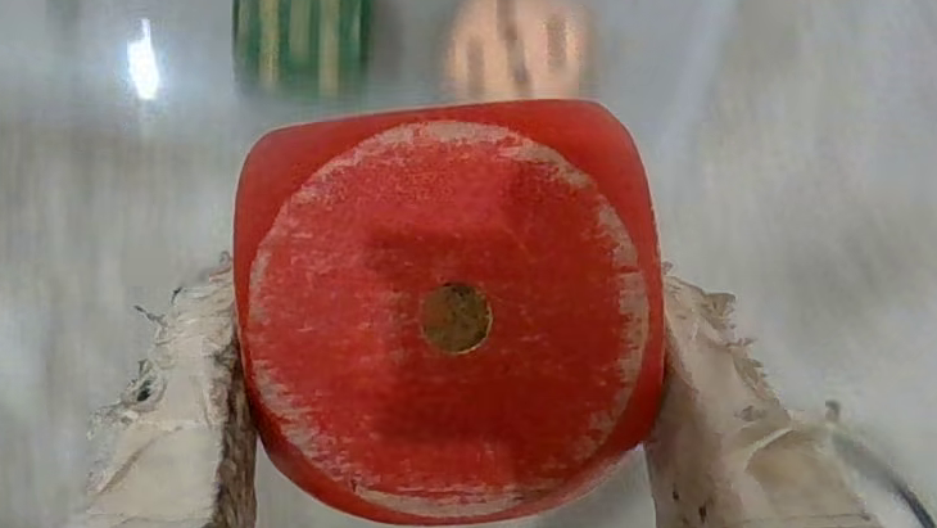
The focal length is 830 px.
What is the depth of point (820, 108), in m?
0.368
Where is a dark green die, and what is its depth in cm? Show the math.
Location: (302, 8)
Opposite edges: (233, 21), (369, 29)
Size in the image = √((369 - 233)² + (29 - 21)²) = 136 px
Actual size ≈ 5.2 cm
Depth = focal length · actual size / size in the image = 830 · 5.2 / 136 = 31.7 cm
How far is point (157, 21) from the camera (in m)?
0.366
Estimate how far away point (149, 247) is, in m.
0.409
